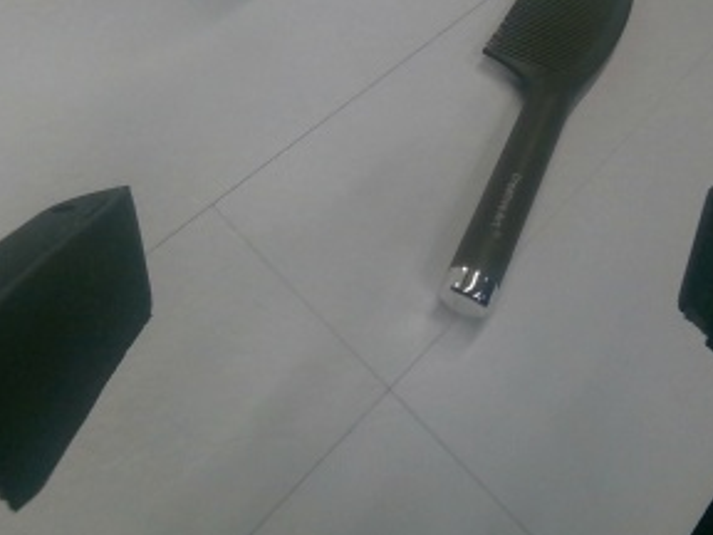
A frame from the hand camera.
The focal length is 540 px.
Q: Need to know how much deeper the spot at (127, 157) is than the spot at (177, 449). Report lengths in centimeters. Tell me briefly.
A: Around 3.1 centimeters, I think.
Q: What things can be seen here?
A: A dark brush or comb with a shiny silver end, a pale surface with thin lines, and dark gripper fingers at the edges.
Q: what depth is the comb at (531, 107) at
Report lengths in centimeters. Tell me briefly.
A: Approximately 21.5 centimeters.
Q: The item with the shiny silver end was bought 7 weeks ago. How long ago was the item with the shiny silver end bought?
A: 7 weeks ago
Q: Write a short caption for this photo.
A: Dark-handled tool on a pale surface
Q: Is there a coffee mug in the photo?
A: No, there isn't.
